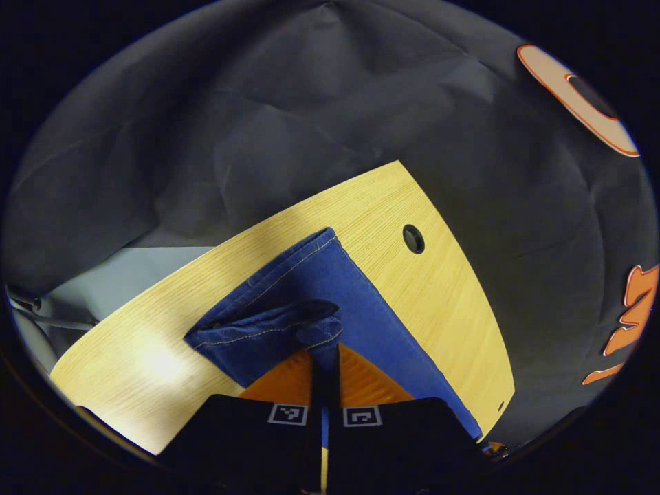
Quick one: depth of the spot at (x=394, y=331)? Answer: That's 26.2 centimetres.
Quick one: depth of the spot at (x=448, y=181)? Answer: That's 39.6 centimetres.
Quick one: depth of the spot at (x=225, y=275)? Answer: That's 19.0 centimetres.
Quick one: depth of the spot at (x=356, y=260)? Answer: That's 27.7 centimetres.
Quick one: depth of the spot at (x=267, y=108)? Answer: That's 37.8 centimetres.
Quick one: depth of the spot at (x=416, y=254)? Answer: That's 35.2 centimetres.
